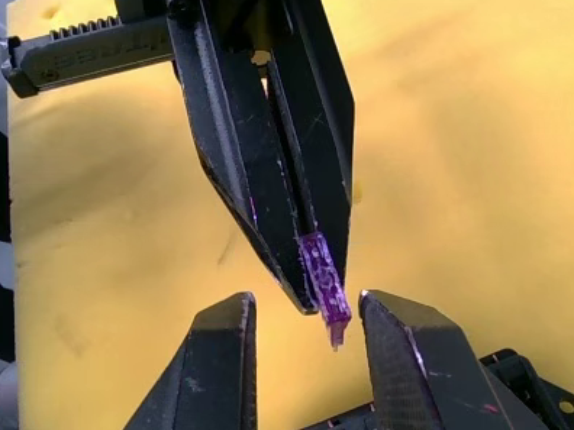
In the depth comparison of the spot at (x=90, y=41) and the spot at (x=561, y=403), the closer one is the spot at (x=90, y=41).
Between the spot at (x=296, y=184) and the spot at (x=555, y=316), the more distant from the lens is the spot at (x=555, y=316).
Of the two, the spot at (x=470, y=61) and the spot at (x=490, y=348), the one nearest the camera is the spot at (x=490, y=348).
